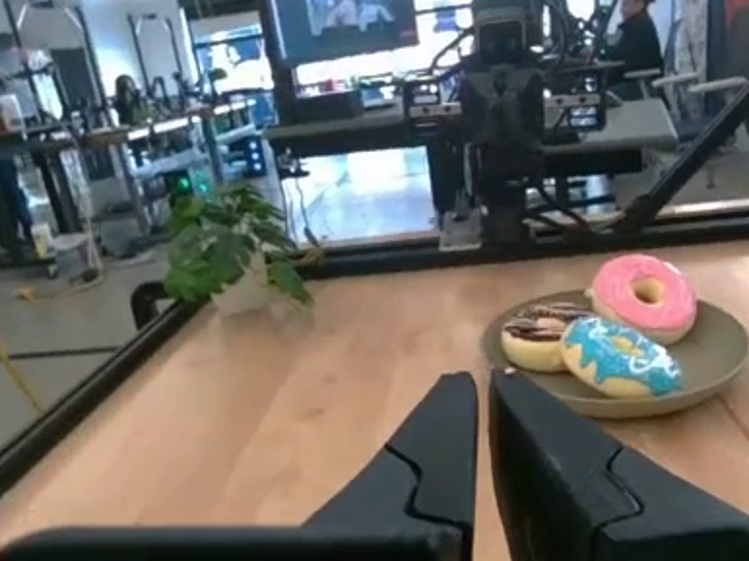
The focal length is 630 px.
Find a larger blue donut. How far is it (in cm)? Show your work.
Location: (619, 363)
Opposite edges: (566, 329), (673, 393)
Apparent size = sqrt((673 - 566)^2 + (393 - 329)^2) = 125 px
Real size ≈ 7.7 cm
Depth = focal length * real size / apparent size = 630 * 7.7 / 125 = 38.8 cm
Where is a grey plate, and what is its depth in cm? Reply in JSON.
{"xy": [711, 350], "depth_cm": 44.6}
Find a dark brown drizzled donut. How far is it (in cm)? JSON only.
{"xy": [538, 325], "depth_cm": 48.8}
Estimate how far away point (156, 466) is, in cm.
41.6
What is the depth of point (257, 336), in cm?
59.9
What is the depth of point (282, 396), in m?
0.48
